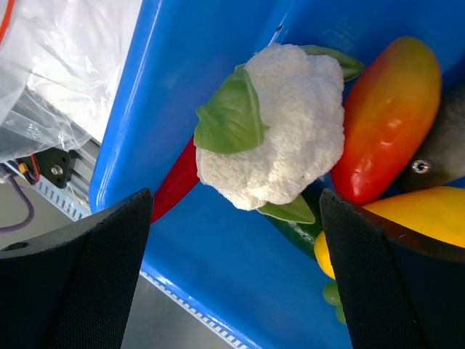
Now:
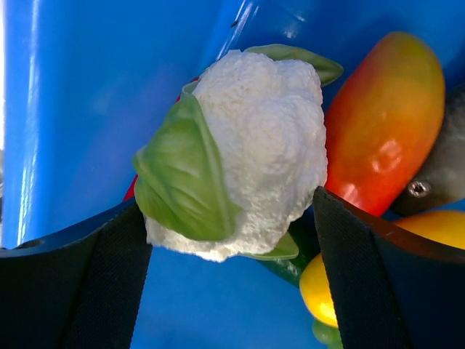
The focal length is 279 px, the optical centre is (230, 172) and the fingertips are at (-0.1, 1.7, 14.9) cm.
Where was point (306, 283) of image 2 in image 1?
[320, 242]
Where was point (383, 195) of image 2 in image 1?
[388, 167]
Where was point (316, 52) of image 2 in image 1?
[342, 52]
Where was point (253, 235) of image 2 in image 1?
[277, 183]
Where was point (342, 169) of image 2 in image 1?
[355, 143]
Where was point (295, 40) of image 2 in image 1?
[326, 43]
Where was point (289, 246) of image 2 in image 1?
[305, 216]
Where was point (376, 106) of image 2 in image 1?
[384, 92]
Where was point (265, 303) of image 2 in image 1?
[283, 267]
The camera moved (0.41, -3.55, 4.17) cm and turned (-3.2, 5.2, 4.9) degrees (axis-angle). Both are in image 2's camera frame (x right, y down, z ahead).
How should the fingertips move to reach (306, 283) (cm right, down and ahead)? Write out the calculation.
In image 1: (320, 242)
Lens distortion: small
Without the rotation = (320, 242) rotated by (3.2, -5.2, -4.9) degrees = (297, 218)
Disparity in y = 218 − 283 = -65 px
Pixels from centre = 218 − 172 = 46 px
Depth = (focal length × move down − pixels from centre × move ahead) / disparity = (279 × (-3.55) − 46 × 4.17) / (-65) = (-990.45 − 191.82) / (-65) = -1182.27 / (-65) = 18.2 cm
Right of the camera ≈ 5.1 cm
Down from the camera ≈ 7.4 cm
From the fingertips = (right, down, depth) − fingertips = (5.1, 7.4, 18.2) − (-0.1, 1.7, 14.9) = (5.2, 5.7, 3.3) cm
Between the fingers? no
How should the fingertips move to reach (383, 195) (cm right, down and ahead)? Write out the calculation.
In image 1: (388, 167)
Lens distortion: small
Without the rotation = (388, 167) rotated by (3.2, -5.2, -4.9) degrees = (355, 140)
Disparity in y = 140 − 195 = -55 px
Pixels from centre = 140 − 172 = -32 px
Depth = (focal length × move down − pixels from centre × move ahead) / disparity = (279 × (-3.55) − (-32) × 4.17) / (-55) = (-990.45 − (-133.44)) / (-55) = -857.01 / (-55) = 15.6 cm
Right of the camera ≈ 8.8 cm
Down from the camera ≈ 1.4 cm
From the fingertips = (right, down, depth) − fingertips = (8.8, 1.4, 15.6) − (-0.1, 1.7, 14.9) = (8.9, -0.3, 0.7) cm
Between the fingers? no
